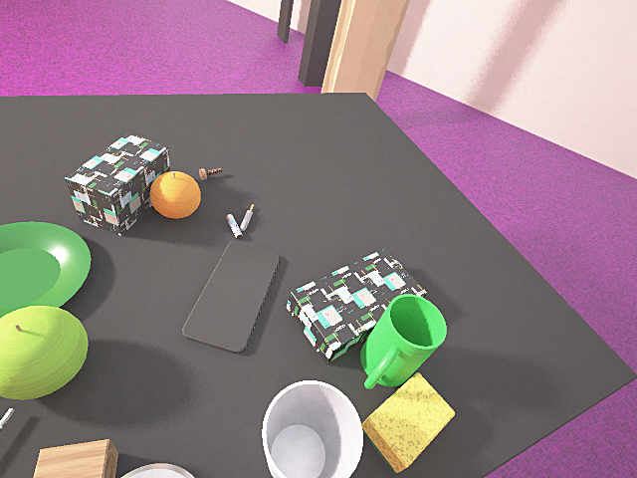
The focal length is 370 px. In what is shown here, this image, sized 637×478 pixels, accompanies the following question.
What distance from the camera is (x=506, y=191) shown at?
194.7cm

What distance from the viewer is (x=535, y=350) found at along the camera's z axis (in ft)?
1.72

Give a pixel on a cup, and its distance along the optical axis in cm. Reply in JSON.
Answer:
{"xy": [312, 432], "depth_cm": 38.5}

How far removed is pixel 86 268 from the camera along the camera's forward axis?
0.44 meters

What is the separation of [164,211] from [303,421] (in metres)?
0.33

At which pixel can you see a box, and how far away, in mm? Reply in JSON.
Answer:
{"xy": [117, 182], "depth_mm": 468}

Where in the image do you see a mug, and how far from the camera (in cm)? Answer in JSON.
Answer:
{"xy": [413, 328], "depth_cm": 44.7}

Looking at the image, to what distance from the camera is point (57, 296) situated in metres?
0.42

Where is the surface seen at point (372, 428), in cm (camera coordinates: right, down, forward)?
(5.5, 19.3, 37.8)

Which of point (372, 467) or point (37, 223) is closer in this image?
point (372, 467)

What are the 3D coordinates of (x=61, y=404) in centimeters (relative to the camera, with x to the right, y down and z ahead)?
(-24.8, 16.0, 35.8)

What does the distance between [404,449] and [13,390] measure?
356mm

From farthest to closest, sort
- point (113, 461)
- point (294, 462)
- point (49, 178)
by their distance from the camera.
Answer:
point (49, 178)
point (294, 462)
point (113, 461)

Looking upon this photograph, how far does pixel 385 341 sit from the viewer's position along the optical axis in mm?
395

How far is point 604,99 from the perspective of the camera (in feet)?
7.34

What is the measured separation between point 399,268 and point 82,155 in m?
0.53

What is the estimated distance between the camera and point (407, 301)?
0.42 m

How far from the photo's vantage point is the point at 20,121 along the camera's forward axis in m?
0.62

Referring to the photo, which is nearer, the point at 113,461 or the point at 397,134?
the point at 113,461

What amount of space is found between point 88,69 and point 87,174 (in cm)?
185.1
